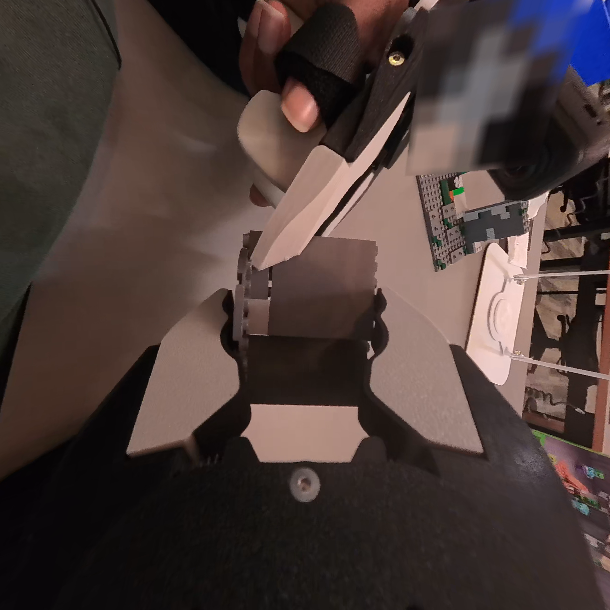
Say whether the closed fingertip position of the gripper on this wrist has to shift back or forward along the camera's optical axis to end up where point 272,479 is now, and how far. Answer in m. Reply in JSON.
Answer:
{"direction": "back", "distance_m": 0.094}

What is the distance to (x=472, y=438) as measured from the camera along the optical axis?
0.061 metres

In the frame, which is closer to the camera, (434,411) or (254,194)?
(434,411)

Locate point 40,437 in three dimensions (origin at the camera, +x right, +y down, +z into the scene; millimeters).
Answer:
(-155, 77, 150)

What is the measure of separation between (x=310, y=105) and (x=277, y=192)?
0.046m

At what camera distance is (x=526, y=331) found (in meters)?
0.532

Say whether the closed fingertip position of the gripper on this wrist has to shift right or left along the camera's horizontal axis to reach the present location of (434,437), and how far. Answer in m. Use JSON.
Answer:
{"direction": "right", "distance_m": 0.031}

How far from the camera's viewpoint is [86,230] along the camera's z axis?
0.517 feet

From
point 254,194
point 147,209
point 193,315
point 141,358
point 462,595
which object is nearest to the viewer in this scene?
point 462,595

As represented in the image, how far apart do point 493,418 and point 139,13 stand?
0.289 meters

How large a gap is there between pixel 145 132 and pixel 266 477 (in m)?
0.217

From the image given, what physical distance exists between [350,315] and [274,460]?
0.604 feet

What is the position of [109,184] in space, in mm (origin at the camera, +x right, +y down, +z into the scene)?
(-124, -76, 163)

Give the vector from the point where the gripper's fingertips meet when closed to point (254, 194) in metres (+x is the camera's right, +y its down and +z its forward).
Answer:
(-0.029, -0.055, 0.003)

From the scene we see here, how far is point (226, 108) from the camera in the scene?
0.653 ft

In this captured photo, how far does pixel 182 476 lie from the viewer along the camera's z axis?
5.1cm

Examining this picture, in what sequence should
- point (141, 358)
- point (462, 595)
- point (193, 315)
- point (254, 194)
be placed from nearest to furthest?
point (462, 595)
point (141, 358)
point (193, 315)
point (254, 194)

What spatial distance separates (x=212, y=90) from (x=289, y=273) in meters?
0.177

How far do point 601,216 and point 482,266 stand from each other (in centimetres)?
183.5

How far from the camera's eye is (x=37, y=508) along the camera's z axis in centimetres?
13.5

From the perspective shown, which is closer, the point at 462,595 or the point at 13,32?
the point at 462,595

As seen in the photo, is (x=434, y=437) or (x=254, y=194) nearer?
(x=434, y=437)

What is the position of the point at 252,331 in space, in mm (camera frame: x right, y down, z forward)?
(-24, 12, 117)

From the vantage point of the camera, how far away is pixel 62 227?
138 mm

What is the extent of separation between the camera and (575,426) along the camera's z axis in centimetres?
127.0

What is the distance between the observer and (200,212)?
0.629 feet

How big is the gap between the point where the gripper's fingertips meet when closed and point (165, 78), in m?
0.180
